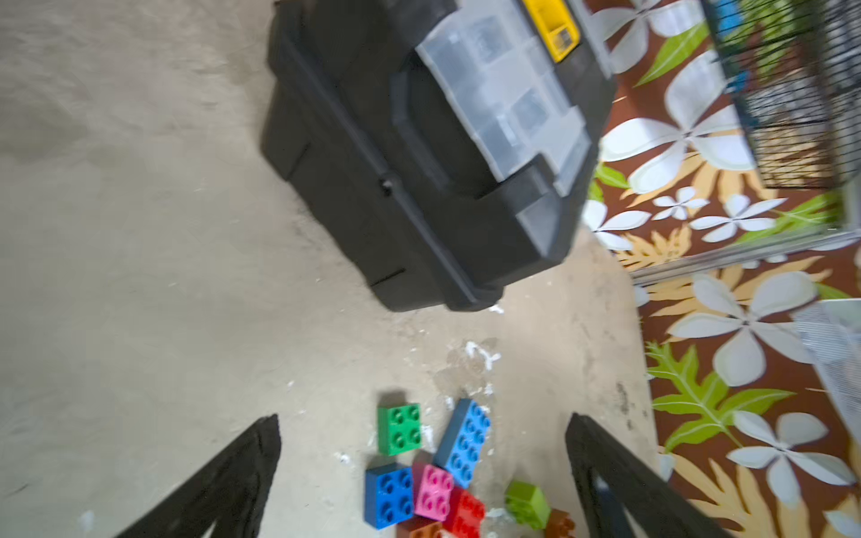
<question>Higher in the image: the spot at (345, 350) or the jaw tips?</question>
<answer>The spot at (345, 350)</answer>
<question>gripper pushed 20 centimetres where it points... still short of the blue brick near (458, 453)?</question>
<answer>No</answer>
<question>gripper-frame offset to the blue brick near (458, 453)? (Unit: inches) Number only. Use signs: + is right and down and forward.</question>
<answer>+1, +7, +4</answer>
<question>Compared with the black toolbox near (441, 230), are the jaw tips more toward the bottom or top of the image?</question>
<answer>Bottom</answer>
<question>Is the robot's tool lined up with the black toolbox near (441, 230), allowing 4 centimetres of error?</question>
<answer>Yes</answer>
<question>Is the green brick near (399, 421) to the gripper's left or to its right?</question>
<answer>left</answer>
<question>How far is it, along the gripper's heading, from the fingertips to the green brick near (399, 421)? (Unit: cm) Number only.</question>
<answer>10</answer>
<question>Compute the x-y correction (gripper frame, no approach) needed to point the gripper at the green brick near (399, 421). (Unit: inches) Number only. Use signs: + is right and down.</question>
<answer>-1, +5</answer>
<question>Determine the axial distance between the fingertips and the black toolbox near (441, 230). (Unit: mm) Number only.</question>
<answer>111</answer>
